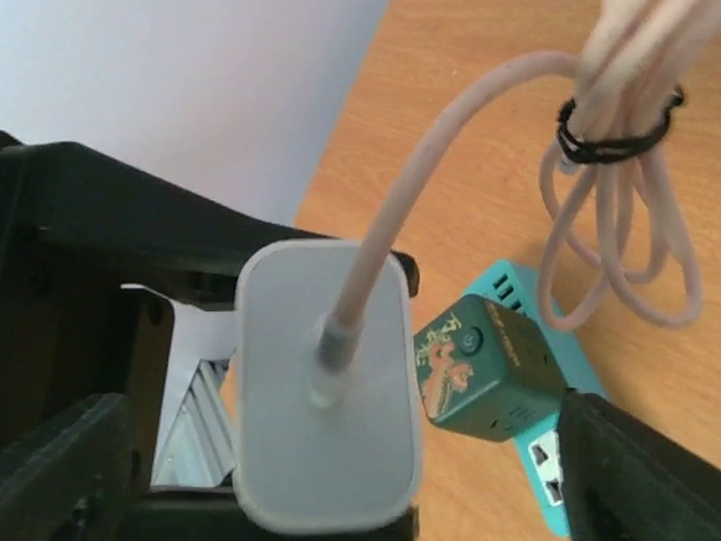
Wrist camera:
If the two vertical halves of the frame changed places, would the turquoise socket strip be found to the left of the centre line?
Yes.
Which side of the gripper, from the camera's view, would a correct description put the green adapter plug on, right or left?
Right.
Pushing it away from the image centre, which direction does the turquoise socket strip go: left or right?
Right.
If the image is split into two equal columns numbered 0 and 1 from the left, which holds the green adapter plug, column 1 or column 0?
Column 1.
